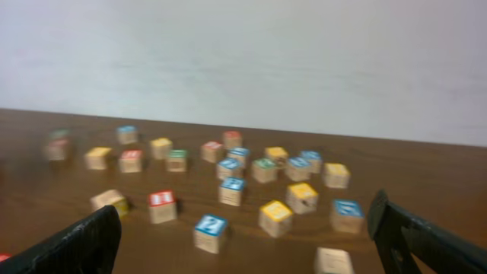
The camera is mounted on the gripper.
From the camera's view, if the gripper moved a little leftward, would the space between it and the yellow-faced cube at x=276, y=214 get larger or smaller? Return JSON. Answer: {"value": "larger"}
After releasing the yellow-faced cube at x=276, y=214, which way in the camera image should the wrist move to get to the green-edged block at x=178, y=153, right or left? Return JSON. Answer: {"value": "left"}
